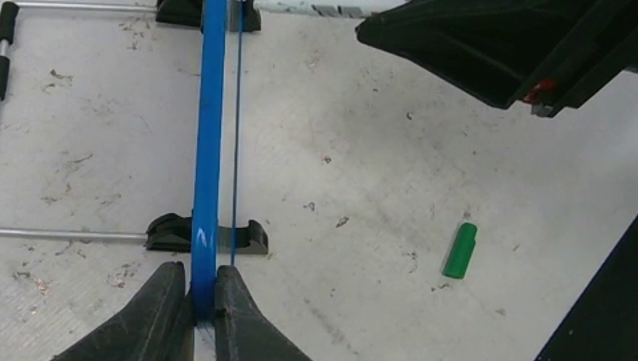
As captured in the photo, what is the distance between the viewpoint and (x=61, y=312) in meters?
0.307

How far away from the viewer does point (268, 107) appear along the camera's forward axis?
40.3 centimetres

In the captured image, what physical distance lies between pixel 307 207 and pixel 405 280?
8.2 cm

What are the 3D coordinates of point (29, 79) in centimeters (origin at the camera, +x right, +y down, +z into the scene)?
(-18.4, -6.5, 34.6)

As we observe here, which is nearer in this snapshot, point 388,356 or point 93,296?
point 93,296

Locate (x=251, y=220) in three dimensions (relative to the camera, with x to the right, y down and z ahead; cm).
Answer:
(-4.4, 2.5, 36.3)

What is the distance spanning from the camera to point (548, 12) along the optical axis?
247 millimetres

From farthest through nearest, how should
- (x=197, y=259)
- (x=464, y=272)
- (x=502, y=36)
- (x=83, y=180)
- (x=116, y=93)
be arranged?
(x=464, y=272)
(x=116, y=93)
(x=83, y=180)
(x=502, y=36)
(x=197, y=259)

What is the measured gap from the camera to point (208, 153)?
5.27 inches

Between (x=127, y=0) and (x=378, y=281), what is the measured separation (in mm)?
258

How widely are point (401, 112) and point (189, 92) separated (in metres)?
0.157

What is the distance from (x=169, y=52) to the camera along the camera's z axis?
0.389m

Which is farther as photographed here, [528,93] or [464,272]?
[464,272]

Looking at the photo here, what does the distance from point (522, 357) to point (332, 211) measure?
6.36 inches

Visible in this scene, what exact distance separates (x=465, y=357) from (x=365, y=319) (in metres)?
0.073

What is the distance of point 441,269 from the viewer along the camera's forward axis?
1.339ft

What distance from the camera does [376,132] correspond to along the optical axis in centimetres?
42.7

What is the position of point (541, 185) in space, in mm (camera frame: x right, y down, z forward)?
(163, 5, 464)

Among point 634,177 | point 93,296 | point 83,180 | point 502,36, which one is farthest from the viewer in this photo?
point 634,177

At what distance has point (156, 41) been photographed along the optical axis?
0.388 meters

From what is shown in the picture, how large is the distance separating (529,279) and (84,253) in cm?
30.5

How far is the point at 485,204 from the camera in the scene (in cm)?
44.0

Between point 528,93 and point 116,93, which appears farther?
point 116,93
